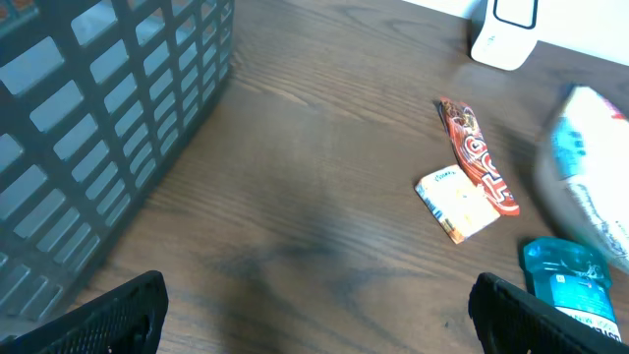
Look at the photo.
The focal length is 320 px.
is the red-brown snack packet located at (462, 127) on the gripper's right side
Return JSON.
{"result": true}

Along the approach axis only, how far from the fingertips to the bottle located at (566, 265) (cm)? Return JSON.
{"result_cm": 17.1}

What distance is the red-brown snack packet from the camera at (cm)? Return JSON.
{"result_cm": 40.0}

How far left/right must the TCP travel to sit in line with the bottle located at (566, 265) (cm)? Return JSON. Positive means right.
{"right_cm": 24.7}

